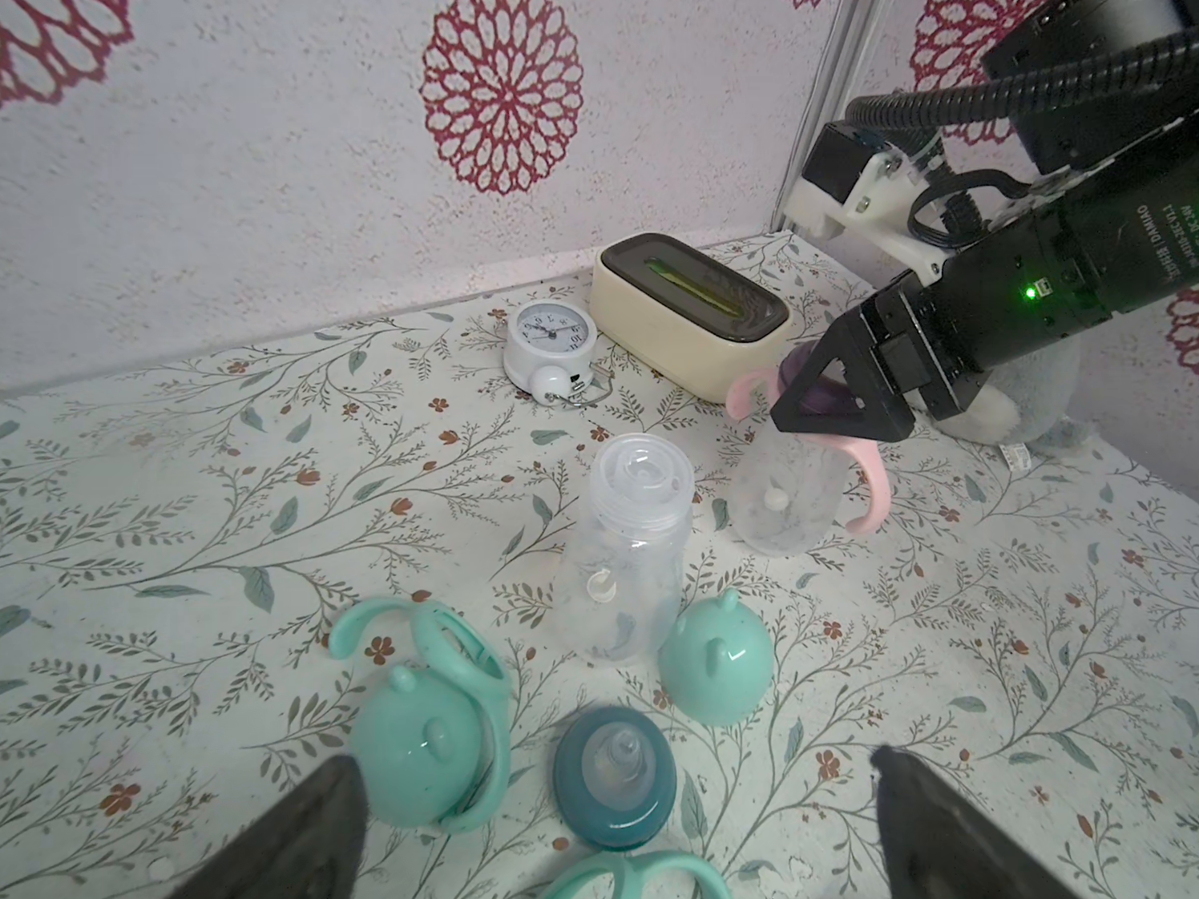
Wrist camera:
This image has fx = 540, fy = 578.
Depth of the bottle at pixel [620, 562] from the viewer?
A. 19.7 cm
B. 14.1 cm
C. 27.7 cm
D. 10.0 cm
C

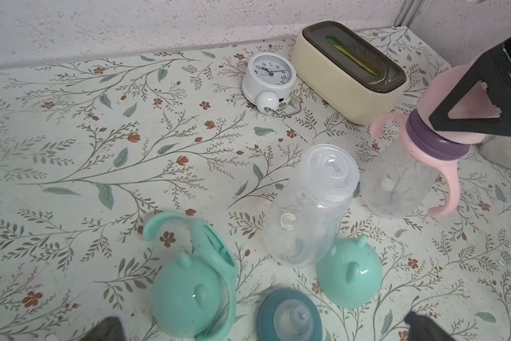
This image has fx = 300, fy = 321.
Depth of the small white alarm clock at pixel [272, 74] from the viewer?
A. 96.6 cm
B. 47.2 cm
B

